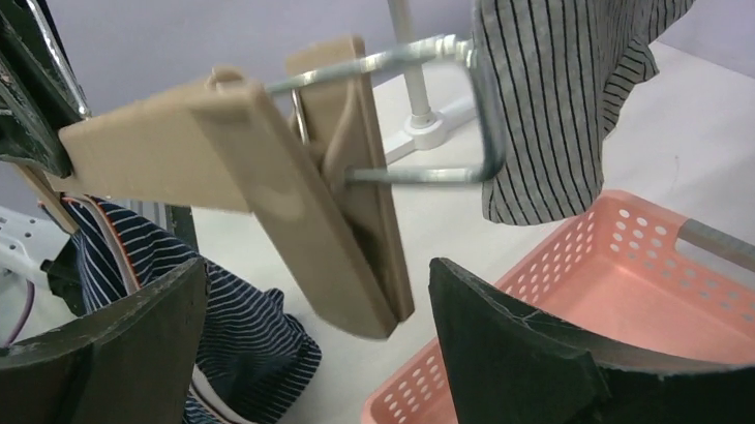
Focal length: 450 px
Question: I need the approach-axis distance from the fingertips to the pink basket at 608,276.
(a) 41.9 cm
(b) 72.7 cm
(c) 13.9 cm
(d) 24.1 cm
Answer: c

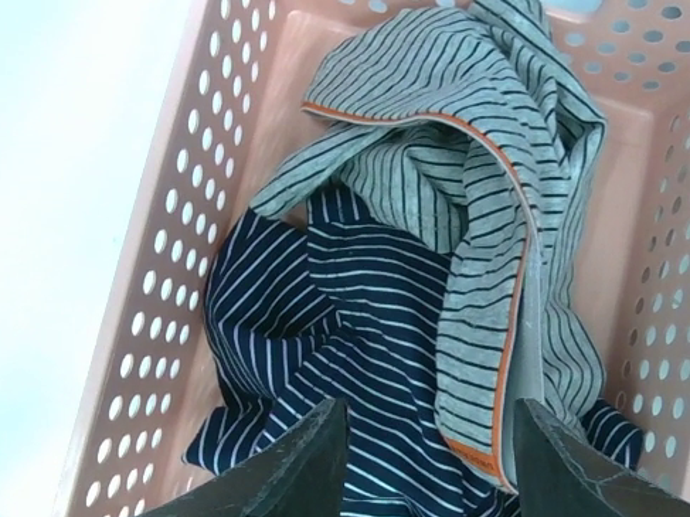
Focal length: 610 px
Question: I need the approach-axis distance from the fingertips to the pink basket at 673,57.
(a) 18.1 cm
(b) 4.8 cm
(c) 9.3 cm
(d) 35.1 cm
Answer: a

